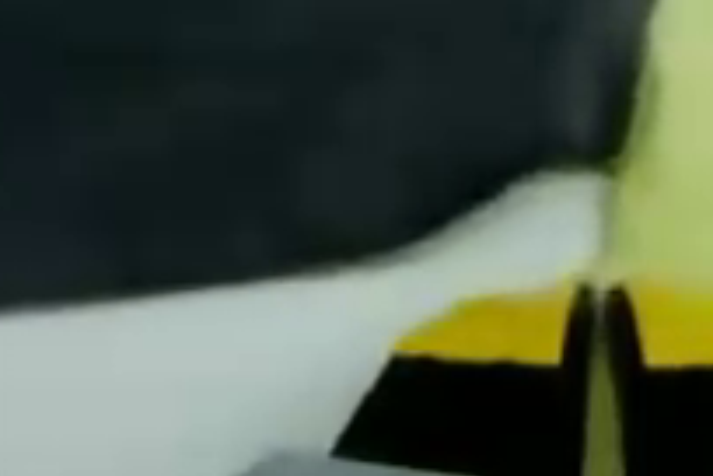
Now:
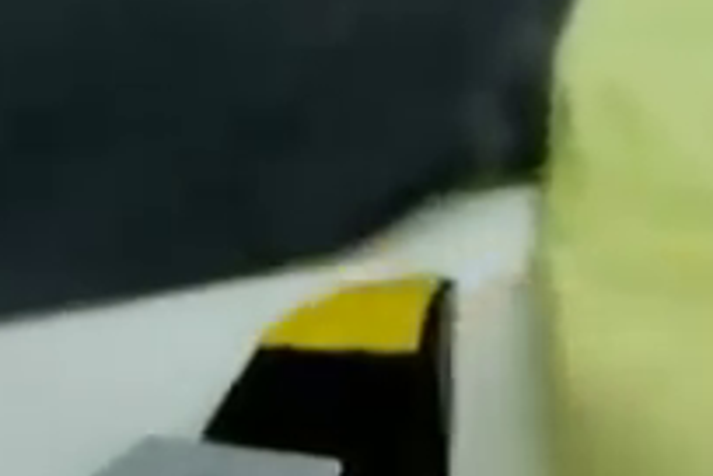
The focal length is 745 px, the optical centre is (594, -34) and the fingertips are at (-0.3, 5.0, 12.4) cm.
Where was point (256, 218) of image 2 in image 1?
[311, 202]
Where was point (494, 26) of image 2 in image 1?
out of view
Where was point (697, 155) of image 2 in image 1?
out of view
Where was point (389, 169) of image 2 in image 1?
[462, 152]
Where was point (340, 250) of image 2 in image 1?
[405, 245]
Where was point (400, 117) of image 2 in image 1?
[476, 90]
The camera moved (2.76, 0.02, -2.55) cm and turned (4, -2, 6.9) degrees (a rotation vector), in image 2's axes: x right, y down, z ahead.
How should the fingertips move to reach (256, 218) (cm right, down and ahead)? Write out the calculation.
In image 1: (311, 202)
Lens distortion: too large to triangulate
Depth ≈ 13.1 cm
Right of the camera ≈ -6.7 cm
Down from the camera ≈ 5.0 cm
From the fingertips = (right, down, depth) - fingertips = (-6.7, 5.0, 13.1) - (-0.3, 5.0, 12.4) = (-6.4, 0.0, 0.7) cm
Between the fingers? no
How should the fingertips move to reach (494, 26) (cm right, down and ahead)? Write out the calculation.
In image 1: out of view, so can't triangulate
Depth ≈ 17.7 cm
Right of the camera = (x - centre x) * depth / focal length = (494 - 594) * 17.7 / 745 = -2.4 cm
Down from the camera = (y - centre y) * depth / focal length = (26 - (-34)) * 17.7 / 745 = 1.4 cm
From the fingertips = (right, down, depth) - fingertips = (-2.4, 1.4, 17.7) - (-0.3, 5.0, 12.4) = (-2.1, -3.6, 5.3) cm
Between the fingers? no
